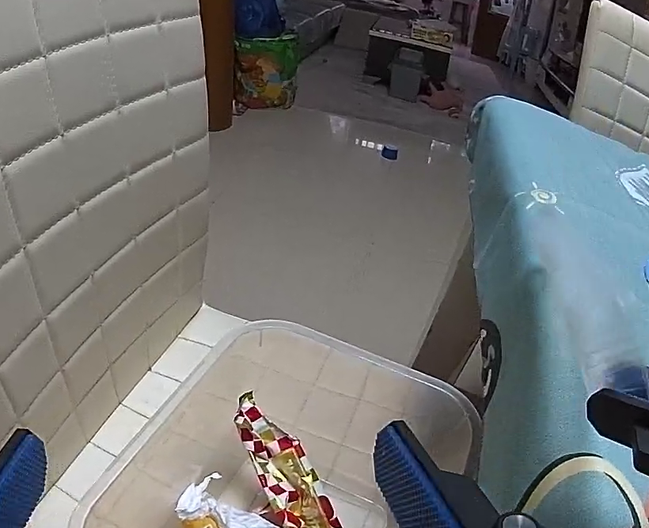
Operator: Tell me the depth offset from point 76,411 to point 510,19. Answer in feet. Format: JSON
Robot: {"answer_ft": 14.5}
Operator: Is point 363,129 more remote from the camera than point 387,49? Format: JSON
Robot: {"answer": false}
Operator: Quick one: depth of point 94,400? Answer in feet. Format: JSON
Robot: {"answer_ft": 1.4}
